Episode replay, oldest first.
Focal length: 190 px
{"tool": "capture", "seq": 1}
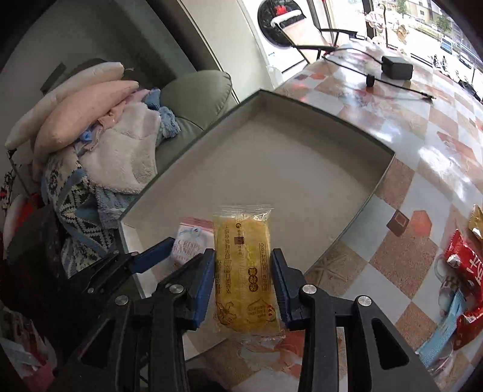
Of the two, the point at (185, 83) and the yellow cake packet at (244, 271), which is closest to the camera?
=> yellow cake packet at (244, 271)
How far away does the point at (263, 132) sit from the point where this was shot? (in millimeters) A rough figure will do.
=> 241
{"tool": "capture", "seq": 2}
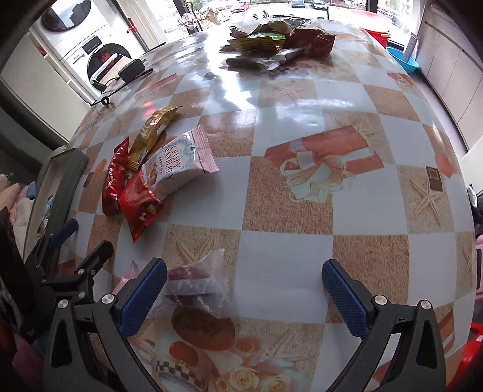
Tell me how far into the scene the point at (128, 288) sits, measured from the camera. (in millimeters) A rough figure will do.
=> 72
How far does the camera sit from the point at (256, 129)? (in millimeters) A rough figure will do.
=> 165
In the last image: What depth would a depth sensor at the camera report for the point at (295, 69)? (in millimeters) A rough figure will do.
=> 191
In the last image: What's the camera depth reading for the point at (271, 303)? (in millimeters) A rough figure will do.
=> 113
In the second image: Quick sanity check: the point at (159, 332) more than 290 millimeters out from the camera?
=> no
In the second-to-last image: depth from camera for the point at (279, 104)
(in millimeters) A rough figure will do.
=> 230
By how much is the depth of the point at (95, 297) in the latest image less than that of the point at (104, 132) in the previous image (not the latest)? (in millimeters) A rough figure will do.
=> 268
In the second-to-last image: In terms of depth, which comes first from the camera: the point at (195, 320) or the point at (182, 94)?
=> point at (195, 320)
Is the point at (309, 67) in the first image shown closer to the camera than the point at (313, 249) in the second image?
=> no
